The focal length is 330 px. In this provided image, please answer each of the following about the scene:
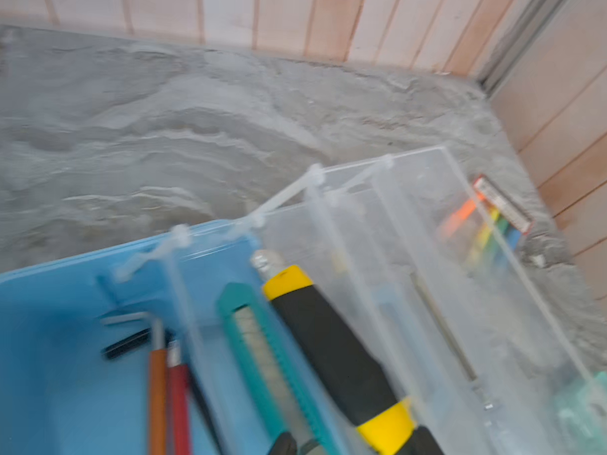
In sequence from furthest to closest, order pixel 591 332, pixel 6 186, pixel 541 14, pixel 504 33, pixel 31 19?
pixel 504 33
pixel 541 14
pixel 31 19
pixel 591 332
pixel 6 186

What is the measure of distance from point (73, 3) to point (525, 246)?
58.8cm

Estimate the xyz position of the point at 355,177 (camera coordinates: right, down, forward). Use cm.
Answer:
(4.0, -3.3, 24.3)

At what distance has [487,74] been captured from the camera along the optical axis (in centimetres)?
58.6

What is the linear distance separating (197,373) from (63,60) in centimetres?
32.0

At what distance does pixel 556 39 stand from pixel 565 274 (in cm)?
34.8

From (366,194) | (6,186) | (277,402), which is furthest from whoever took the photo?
(6,186)

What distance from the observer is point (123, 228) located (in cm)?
30.9

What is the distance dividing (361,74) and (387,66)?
0.090 m

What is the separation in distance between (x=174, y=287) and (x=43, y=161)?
8.37 inches

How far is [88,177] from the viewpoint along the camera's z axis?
0.326 meters

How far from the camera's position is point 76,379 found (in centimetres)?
24.7

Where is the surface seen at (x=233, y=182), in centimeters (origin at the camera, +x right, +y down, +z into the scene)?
(-6.6, -4.0, 35.5)

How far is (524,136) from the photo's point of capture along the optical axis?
551mm

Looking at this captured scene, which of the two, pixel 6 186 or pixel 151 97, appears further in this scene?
pixel 151 97

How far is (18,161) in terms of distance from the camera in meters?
0.320

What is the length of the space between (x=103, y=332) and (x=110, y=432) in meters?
0.065

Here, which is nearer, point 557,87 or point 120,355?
point 120,355

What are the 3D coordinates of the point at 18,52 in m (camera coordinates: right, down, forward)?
(-0.262, -0.151, 0.374)

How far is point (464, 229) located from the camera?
230mm

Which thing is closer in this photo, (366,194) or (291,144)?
(366,194)

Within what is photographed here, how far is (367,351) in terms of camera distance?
0.203 metres

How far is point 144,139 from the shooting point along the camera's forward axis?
35.6 cm
